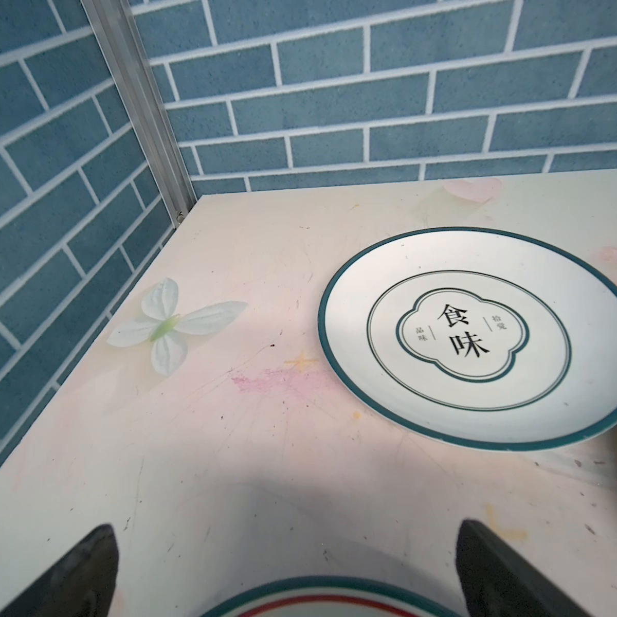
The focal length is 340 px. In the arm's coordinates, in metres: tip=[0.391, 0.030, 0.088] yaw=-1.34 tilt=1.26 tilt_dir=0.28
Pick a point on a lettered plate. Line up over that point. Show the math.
Lettered plate: pixel (478, 332)
Where the gripper would land: (305, 592)
Offset right in the picture ≈ 0.120 m
Offset up in the picture ≈ 0.134 m
Picture right, in the arm's axes = (cos(yaw), sin(yaw)) = (cos(-1.34), sin(-1.34)) = (0.229, -0.973)
Picture up, in the arm's axes = (-sin(yaw), cos(yaw)) = (0.973, 0.229)
Move = offset right × picture right + offset up × picture up = 0.120 × (0.229, -0.973) + 0.134 × (0.973, 0.229) = (0.158, -0.086) m
New position = tip + move = (0.391, 0.030) + (0.158, -0.086) = (0.549, -0.056) m
Distance to move = √(0.158² + (-0.086)²) = 0.180 m
Lined up before the move (within 0.02 m)? 0.180 ≥ 0.02, so no
